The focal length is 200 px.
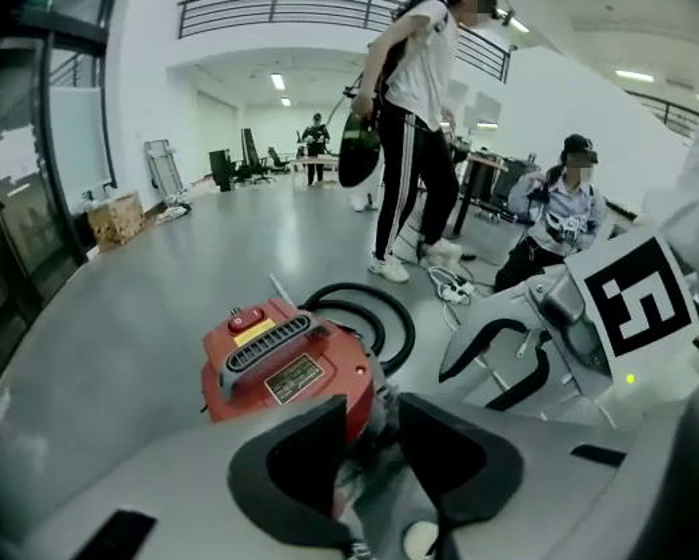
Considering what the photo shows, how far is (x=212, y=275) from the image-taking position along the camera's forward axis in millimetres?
1169

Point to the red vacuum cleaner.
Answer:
(288, 362)

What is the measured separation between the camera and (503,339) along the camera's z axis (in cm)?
80.3

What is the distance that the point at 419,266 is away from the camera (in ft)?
4.41

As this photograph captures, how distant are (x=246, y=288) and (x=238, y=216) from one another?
1.43 m

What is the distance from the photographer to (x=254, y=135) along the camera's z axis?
6275 mm

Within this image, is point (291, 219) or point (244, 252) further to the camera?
point (291, 219)

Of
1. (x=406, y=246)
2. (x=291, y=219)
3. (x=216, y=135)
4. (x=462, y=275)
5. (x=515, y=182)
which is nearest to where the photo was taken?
(x=462, y=275)

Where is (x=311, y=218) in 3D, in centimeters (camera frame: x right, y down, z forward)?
(-39.7, -64.0, 205.7)

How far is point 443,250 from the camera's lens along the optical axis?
1.42 metres

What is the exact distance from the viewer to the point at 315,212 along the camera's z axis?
2.21 m

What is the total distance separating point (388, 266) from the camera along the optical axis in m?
1.22

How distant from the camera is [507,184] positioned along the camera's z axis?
2.63 meters

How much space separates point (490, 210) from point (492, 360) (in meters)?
2.60

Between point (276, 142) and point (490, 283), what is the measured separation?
8.27 m

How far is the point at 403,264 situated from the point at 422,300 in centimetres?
38.2

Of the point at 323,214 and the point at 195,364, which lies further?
the point at 323,214

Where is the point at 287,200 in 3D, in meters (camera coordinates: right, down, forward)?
(-0.843, -1.069, 2.631)
